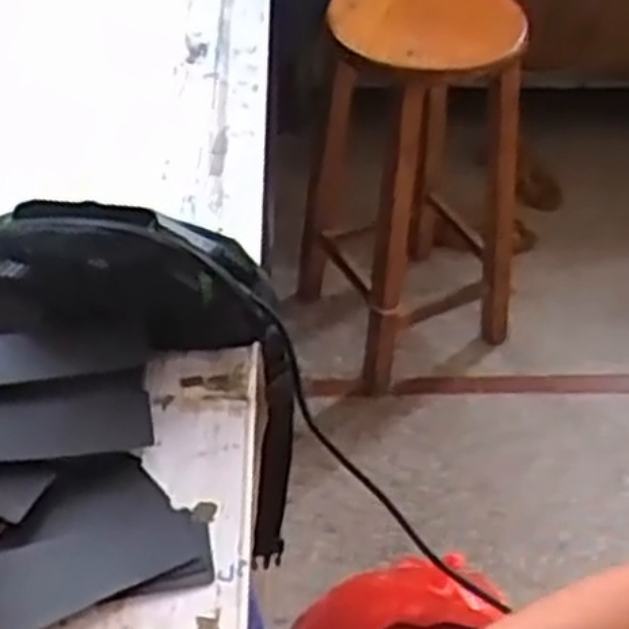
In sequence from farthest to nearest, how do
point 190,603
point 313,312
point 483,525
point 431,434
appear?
point 313,312 → point 431,434 → point 483,525 → point 190,603

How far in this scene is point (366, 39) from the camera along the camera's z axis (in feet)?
4.333

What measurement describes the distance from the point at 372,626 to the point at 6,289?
1.965ft

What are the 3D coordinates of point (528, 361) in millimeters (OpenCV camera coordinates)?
(392, 86, 1795)

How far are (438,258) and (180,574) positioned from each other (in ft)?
4.548

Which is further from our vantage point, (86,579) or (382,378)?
(382,378)

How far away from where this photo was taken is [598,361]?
180.8 centimetres

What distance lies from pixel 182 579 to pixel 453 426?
3.668 feet

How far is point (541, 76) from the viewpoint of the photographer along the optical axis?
6.988ft

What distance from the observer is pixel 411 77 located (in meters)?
1.297

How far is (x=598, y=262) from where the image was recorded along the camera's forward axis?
1.941m

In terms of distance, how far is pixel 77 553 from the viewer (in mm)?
617

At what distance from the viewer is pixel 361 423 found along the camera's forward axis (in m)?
1.638

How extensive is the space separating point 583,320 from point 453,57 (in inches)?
28.62

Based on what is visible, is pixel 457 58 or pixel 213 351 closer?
pixel 213 351

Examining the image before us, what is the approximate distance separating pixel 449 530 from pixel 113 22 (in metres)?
0.871

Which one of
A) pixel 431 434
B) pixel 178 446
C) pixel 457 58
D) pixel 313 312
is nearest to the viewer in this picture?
pixel 178 446

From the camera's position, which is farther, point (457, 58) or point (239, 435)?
point (457, 58)

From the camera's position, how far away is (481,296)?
1.713 meters

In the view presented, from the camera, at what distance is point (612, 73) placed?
2181mm

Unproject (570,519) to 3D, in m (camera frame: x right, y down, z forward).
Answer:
(0.397, 0.319, 1.515)

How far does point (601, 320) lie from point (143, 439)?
4.466ft

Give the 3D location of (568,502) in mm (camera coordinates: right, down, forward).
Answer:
(406, 299, 1556)
